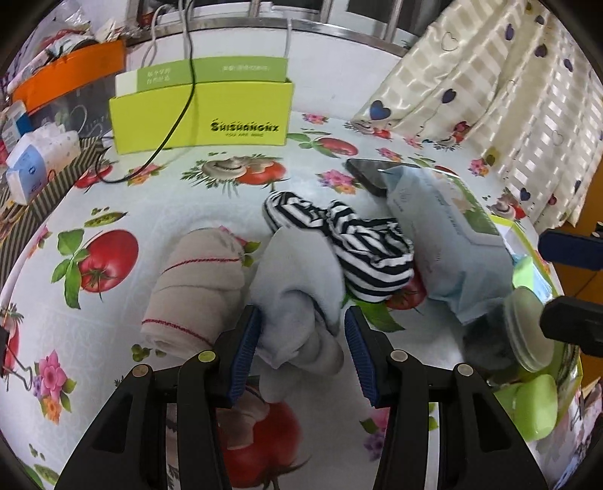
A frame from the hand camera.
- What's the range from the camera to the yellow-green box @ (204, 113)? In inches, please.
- 9.8 inches.
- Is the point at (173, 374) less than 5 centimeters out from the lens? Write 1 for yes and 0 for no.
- 0
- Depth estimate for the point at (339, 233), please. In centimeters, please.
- 16.0 centimeters.
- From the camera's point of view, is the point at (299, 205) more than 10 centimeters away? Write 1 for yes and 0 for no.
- 1
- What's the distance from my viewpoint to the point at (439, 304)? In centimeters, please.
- 17.0 centimeters.
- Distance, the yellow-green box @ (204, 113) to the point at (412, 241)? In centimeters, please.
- 29.3 centimeters.
